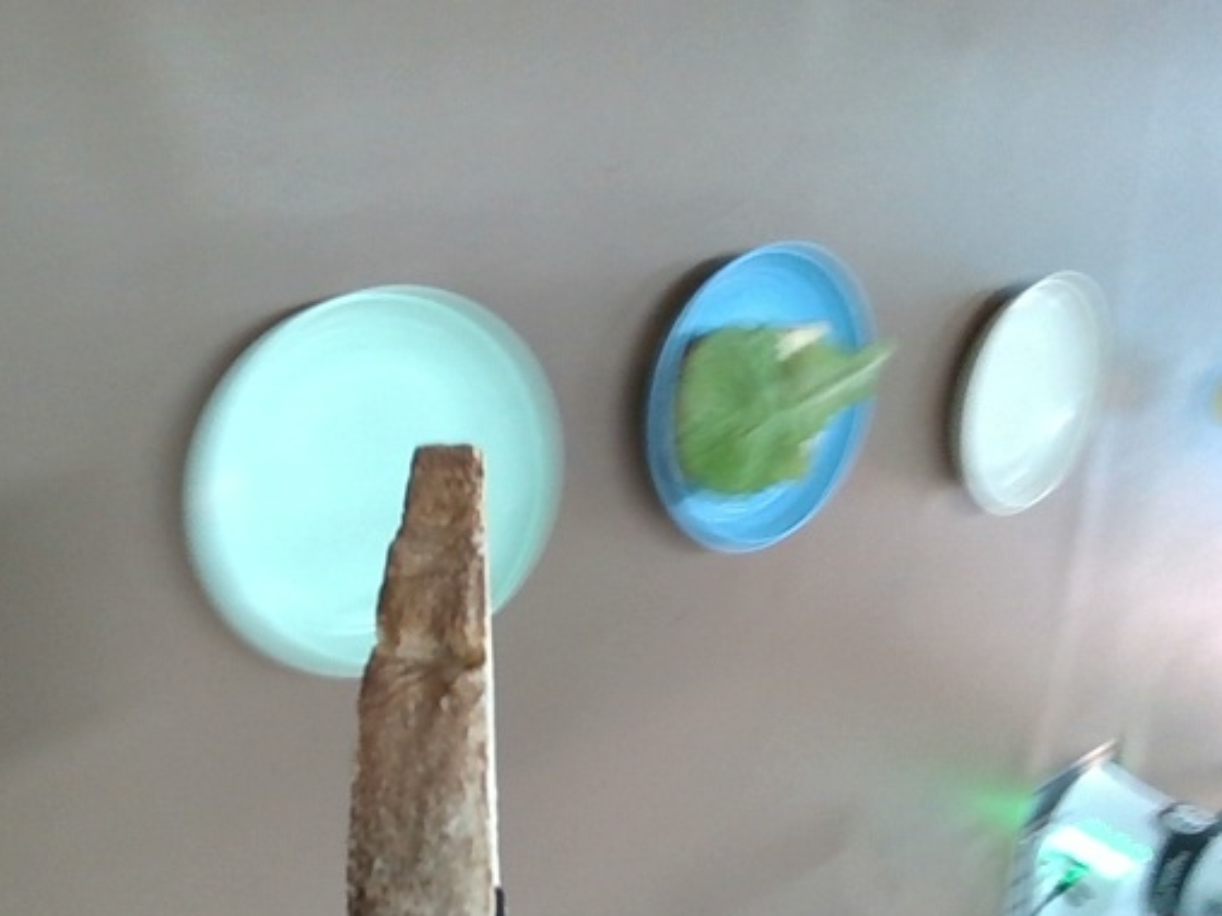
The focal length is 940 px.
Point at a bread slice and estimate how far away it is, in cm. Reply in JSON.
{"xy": [425, 784], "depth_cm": 12.5}
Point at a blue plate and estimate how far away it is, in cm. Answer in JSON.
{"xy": [794, 283], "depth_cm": 61.6}
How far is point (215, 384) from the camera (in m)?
0.445
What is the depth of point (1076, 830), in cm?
104.9
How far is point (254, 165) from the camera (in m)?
0.428
